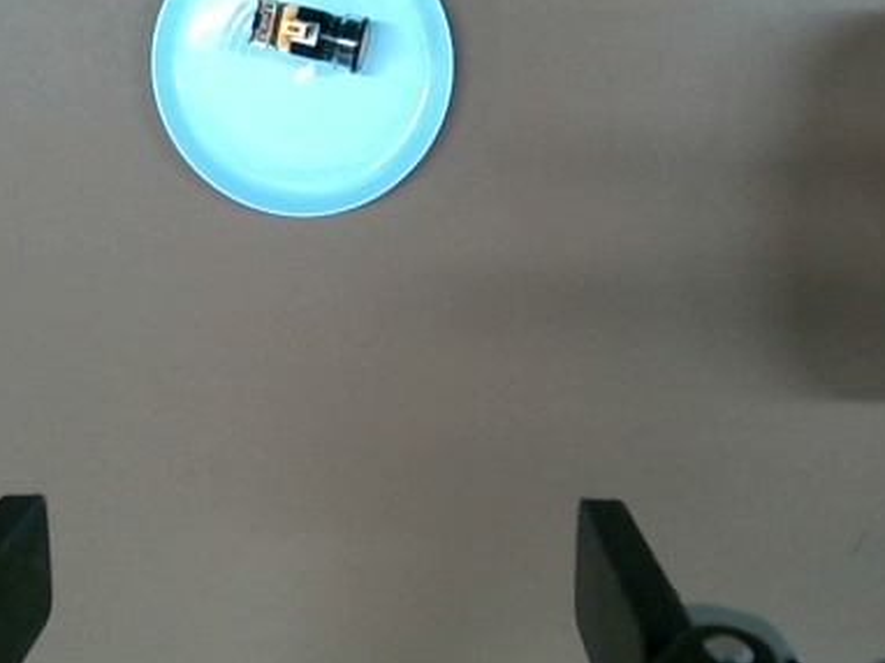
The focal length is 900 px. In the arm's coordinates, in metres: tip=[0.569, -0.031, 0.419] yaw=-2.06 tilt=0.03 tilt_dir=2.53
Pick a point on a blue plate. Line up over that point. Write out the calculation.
Blue plate: at (395, 142)
Spot straight below the gripper: (356, 226)
Offset right in the image ≈ 0.027 m
Offset up in the image ≈ 0.054 m
Image right, in the arm's axes = (cos(yaw), sin(yaw)) = (cos(-2.06), sin(-2.06)) = (-0.470, -0.883)
Image up, in the arm's axes = (-sin(yaw), cos(yaw)) = (0.883, -0.470)
Move = offset right · image right + offset up · image up = 0.027 · (-0.470, -0.883) + 0.054 · (0.883, -0.470) = (0.035, -0.049) m
Goal = tip + move = (0.569, -0.031) + (0.035, -0.049) = (0.604, -0.080) m
Length of the move = √(0.035² + (-0.049)²) = 0.060 m
Already lined up (within 0.02 m)? 0.060 ≥ 0.02, so no
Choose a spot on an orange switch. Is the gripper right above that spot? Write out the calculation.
Orange switch: at (306, 33)
Spot straight below the gripper: (356, 226)
Offset right in the image ≈ -0.025 m
Offset up in the image ≈ 0.120 m
Image right, in the arm's axes = (cos(yaw), sin(yaw)) = (cos(-2.06), sin(-2.06)) = (-0.470, -0.883)
Image up, in the arm's axes = (-sin(yaw), cos(yaw)) = (0.883, -0.470)
Move = offset right · image right + offset up · image up = -0.025 · (-0.470, -0.883) + 0.120 · (0.883, -0.470) = (0.118, -0.034) m
Goal = tip + move = (0.569, -0.031) + (0.118, -0.034) = (0.687, -0.065) m
Length of the move = √(0.118² + (-0.034)²) = 0.123 m
Lined up (within 0.02 m)? 0.123 ≥ 0.02, so no
